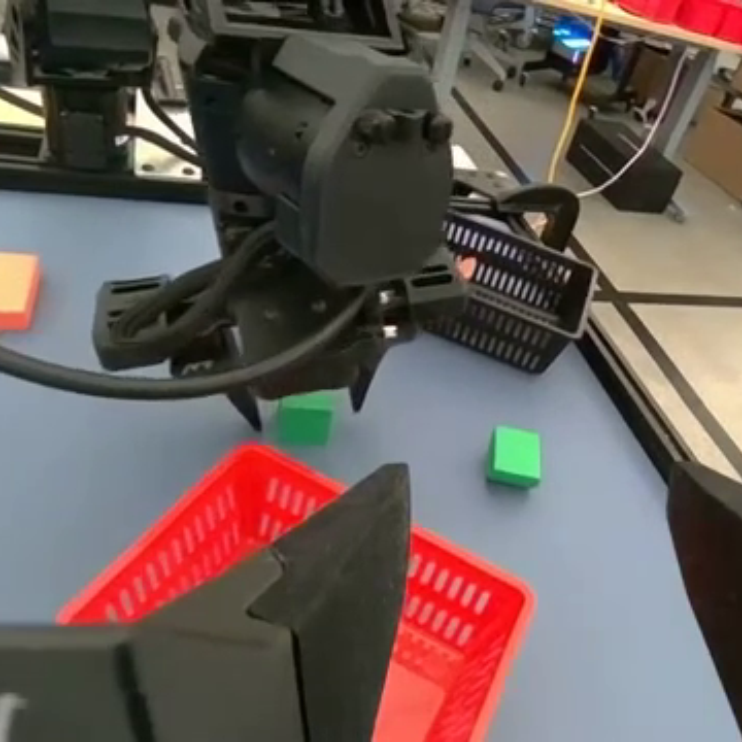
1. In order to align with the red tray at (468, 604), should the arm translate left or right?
left
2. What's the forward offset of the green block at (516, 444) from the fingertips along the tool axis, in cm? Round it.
approx. 27 centimetres
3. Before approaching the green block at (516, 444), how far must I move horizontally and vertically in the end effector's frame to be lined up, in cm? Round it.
1 centimetre right, then 13 centimetres down
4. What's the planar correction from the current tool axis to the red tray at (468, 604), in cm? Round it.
1 centimetre left / 15 centimetres down
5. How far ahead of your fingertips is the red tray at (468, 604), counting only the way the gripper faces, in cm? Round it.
approx. 15 centimetres
